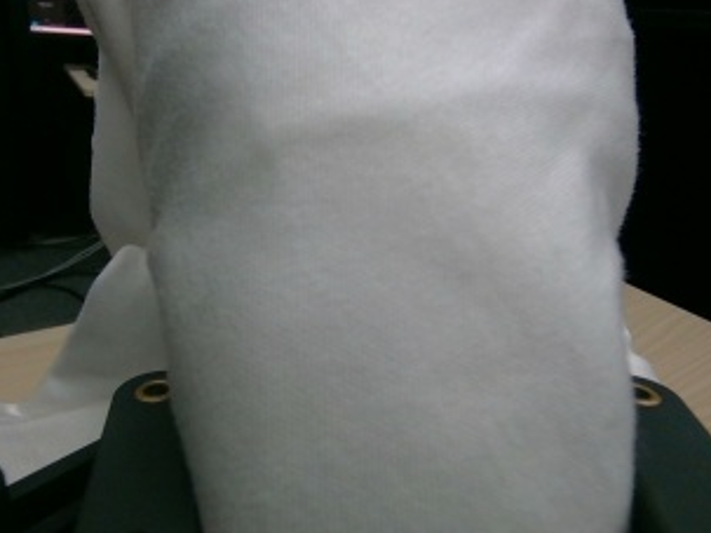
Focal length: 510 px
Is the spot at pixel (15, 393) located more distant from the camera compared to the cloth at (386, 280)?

yes

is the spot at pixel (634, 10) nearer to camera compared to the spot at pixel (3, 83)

yes

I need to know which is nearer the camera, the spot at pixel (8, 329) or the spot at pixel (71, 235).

Looking at the spot at pixel (8, 329) and the spot at pixel (71, 235), what sits nearer the lens is the spot at pixel (8, 329).

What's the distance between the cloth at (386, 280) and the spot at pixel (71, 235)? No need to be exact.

The cloth at (386, 280) and the spot at pixel (71, 235) are 8 feet apart.

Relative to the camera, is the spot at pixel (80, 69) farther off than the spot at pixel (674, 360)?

yes

